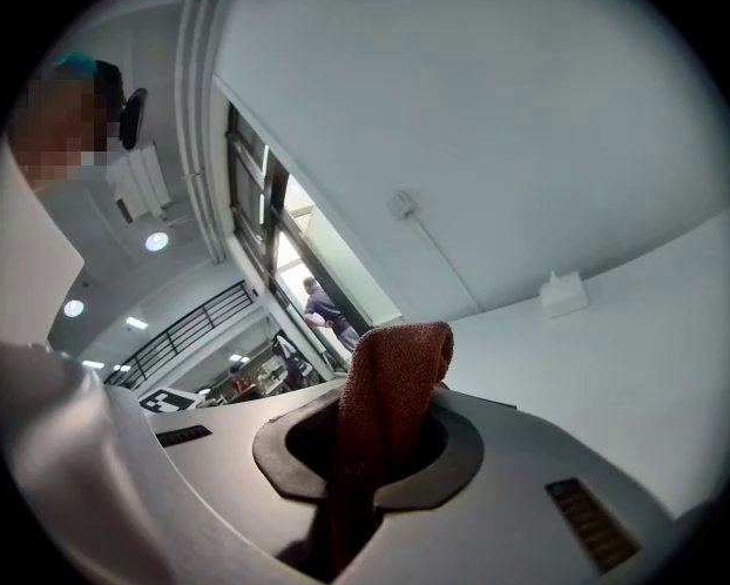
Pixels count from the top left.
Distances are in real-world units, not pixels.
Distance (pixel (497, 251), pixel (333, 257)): 56 inches
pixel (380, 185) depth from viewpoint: 25 inches
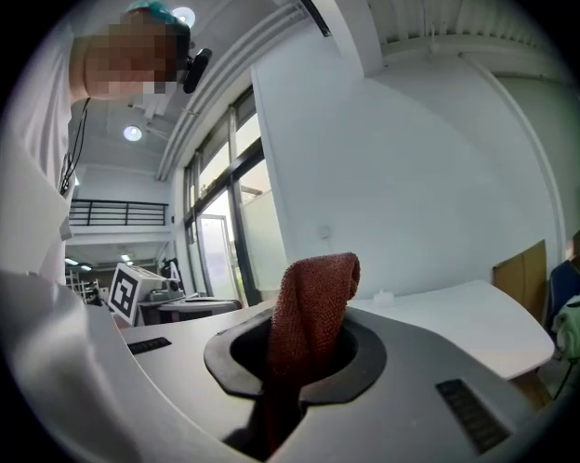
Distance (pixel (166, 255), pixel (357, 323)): 206 inches
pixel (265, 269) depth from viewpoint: 69 inches
